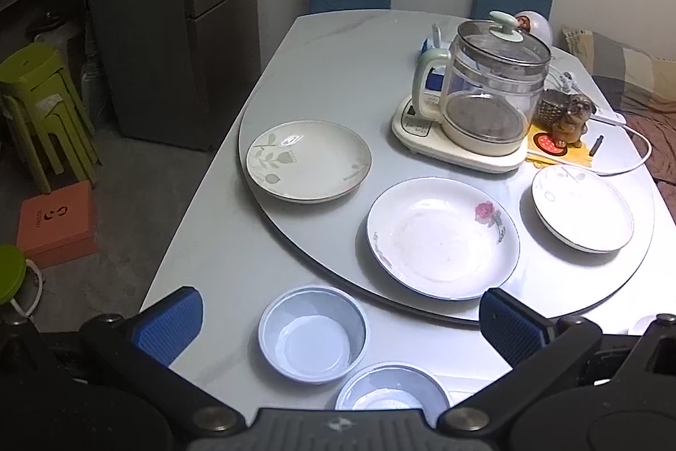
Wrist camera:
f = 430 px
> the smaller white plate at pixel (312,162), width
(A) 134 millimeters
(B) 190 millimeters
(B)
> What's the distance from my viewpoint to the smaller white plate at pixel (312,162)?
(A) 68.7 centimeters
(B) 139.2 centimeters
(A)
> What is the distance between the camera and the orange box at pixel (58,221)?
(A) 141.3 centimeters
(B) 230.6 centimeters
(A)
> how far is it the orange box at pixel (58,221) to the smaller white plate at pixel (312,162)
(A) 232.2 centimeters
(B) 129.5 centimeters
(B)
